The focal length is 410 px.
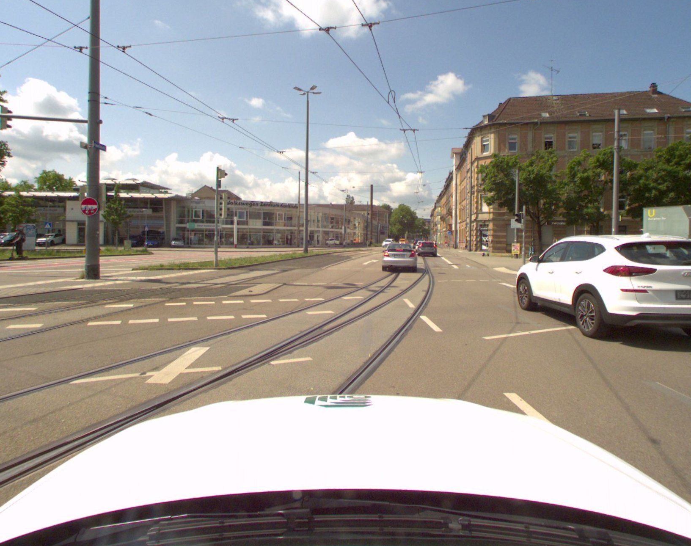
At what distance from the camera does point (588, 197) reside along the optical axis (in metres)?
41.1

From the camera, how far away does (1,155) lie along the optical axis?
116 feet

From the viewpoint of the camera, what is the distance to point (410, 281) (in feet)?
49.2

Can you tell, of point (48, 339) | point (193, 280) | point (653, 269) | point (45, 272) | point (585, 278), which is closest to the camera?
point (653, 269)

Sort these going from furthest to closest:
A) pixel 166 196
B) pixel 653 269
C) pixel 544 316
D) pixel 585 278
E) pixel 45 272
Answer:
1. pixel 166 196
2. pixel 45 272
3. pixel 544 316
4. pixel 585 278
5. pixel 653 269

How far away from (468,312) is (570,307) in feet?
6.27

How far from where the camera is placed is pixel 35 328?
266 inches

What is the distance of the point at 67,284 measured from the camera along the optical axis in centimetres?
1225

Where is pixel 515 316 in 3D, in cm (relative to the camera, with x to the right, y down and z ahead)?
(329, 81, 819)

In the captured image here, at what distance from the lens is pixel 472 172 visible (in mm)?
50785

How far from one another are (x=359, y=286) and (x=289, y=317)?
5.41 m

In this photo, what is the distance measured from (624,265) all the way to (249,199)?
60.8 meters

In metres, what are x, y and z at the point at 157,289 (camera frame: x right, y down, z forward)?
(-5.41, 0.44, 11.66)

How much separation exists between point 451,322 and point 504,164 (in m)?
36.3

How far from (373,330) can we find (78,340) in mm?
4521

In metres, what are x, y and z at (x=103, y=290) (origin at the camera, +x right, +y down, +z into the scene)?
(-6.75, 0.46, 11.32)

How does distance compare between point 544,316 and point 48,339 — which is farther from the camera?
point 544,316

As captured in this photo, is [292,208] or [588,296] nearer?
[588,296]

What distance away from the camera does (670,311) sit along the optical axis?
5672 millimetres

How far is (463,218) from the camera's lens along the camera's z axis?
221 feet

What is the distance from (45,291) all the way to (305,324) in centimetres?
773

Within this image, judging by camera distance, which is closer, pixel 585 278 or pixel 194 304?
pixel 585 278

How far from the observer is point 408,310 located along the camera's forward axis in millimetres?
8789
